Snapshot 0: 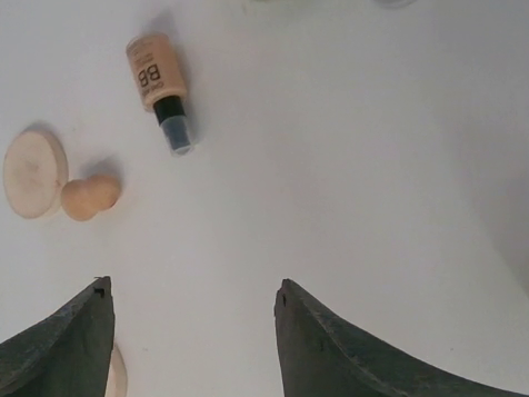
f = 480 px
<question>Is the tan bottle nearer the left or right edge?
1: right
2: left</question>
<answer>2: left</answer>
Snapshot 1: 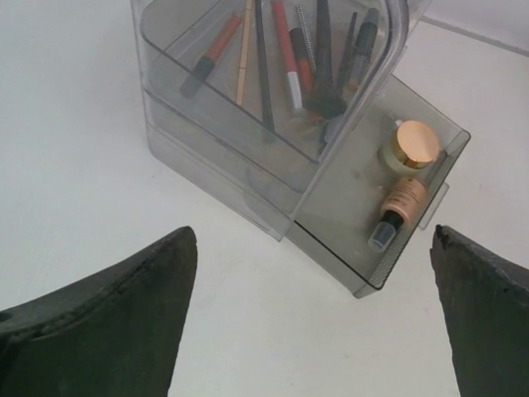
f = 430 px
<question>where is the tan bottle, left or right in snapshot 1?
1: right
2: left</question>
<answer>1: right</answer>
